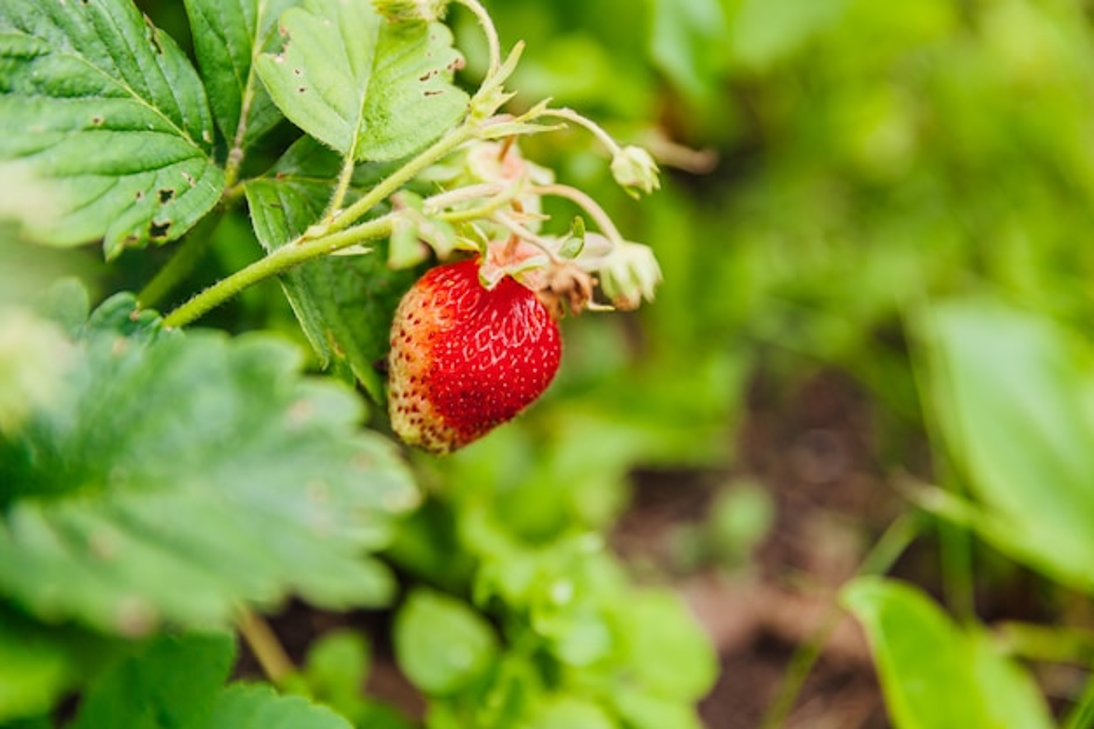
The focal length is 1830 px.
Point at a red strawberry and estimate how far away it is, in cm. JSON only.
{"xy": [467, 357], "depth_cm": 29.2}
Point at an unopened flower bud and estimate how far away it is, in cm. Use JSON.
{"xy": [630, 275], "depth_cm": 29.1}
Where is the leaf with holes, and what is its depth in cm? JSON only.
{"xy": [329, 280], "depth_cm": 29.9}
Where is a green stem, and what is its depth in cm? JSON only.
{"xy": [276, 268], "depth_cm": 27.7}
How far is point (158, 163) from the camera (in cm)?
28.2
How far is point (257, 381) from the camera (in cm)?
24.4
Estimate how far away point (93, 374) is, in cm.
24.7
